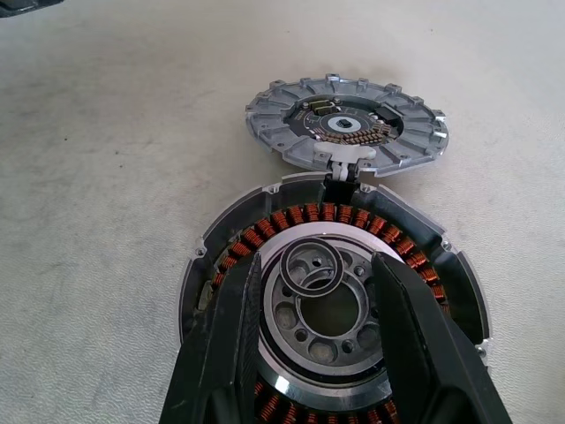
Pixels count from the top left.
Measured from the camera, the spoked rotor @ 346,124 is 16 cm away.
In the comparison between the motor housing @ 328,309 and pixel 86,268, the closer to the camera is the motor housing @ 328,309.
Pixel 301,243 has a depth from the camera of 11 cm.
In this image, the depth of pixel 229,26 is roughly 22 cm.
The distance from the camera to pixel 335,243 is 12 cm.
